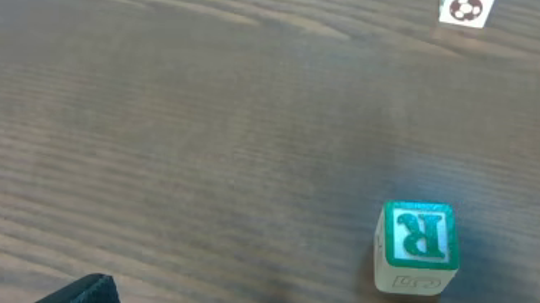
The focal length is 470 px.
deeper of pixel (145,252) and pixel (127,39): Pixel (127,39).
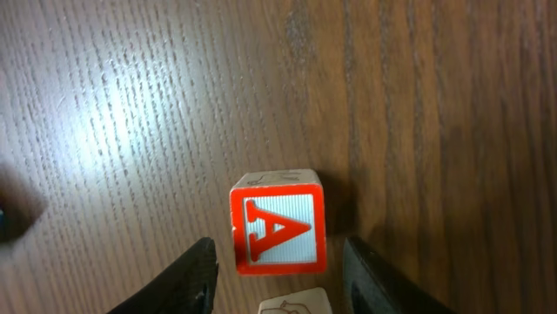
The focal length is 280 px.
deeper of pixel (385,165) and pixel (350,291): Pixel (385,165).
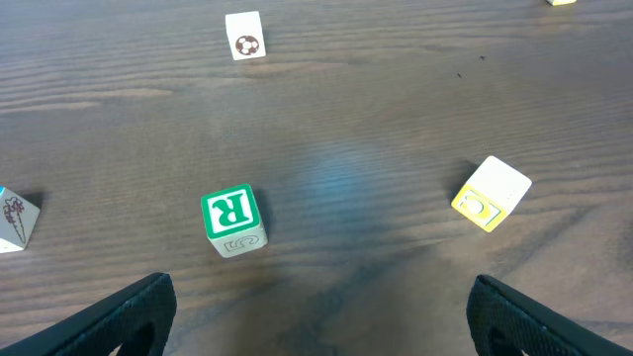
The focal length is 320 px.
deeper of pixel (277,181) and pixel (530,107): Pixel (530,107).
